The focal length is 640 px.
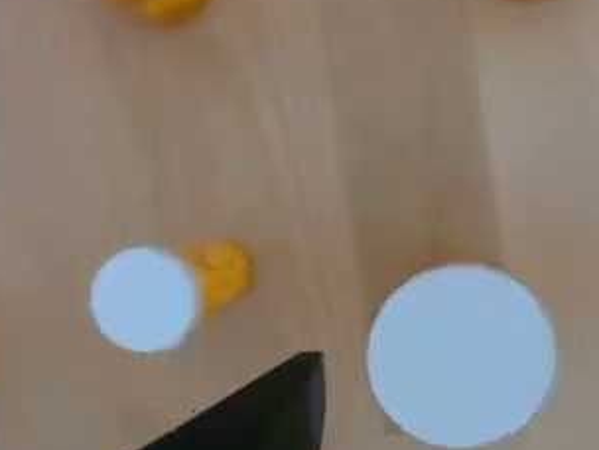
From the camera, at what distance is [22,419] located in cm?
24.1

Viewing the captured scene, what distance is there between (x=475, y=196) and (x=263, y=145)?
0.072m

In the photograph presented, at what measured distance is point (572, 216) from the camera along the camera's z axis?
198 mm

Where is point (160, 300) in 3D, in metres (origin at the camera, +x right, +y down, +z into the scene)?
(-0.033, 0.019, 0.164)

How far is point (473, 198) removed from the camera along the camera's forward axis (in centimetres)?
20.5

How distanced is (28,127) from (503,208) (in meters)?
0.161

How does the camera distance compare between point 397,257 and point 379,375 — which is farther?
point 397,257

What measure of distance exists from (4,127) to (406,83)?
5.33 inches

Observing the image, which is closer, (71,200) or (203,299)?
(203,299)

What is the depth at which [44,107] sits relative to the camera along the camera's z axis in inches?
9.18

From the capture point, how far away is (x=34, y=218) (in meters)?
0.236

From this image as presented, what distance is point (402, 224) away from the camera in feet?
0.690

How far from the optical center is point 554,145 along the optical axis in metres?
0.199

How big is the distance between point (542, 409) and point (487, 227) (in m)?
0.065

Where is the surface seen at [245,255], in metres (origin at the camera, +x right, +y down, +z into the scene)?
(-0.017, 0.010, 0.220)

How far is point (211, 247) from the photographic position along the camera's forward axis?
214 mm

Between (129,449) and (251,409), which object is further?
(129,449)

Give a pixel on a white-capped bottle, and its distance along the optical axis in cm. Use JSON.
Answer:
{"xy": [460, 356], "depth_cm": 14.4}
